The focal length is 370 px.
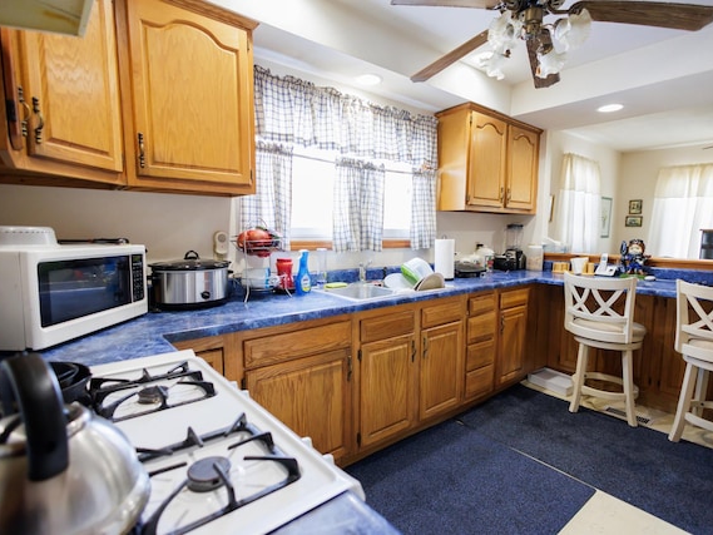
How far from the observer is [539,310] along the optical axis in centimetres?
299

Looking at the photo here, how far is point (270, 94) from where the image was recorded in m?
2.03

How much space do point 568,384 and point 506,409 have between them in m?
0.67

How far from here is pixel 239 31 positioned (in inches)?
65.4

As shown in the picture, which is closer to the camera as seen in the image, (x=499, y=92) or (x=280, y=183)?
(x=280, y=183)

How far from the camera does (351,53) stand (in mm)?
1992

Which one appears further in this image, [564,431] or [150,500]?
[564,431]

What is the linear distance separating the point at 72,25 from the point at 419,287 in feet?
6.04

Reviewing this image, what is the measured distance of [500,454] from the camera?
1.99 m

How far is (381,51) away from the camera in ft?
6.93

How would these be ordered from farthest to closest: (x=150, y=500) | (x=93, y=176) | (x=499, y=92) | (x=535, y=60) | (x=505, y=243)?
(x=505, y=243)
(x=499, y=92)
(x=535, y=60)
(x=93, y=176)
(x=150, y=500)

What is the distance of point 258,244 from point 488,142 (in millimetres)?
2010

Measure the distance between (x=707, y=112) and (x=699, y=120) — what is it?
14.1 inches

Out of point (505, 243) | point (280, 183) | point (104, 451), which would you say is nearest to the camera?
point (104, 451)

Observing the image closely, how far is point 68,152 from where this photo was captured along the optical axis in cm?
120

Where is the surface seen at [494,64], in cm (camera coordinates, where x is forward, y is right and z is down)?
(151, 57, -84)

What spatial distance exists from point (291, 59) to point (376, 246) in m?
1.26

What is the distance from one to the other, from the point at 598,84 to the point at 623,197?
378 centimetres

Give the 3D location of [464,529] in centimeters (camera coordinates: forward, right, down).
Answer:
(150, 44, 108)

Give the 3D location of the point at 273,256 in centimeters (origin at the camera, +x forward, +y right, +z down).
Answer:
(220, -49, -7)

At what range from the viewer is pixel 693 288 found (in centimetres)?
189

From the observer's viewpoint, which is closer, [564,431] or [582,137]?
[564,431]

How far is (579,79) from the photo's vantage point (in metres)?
2.55
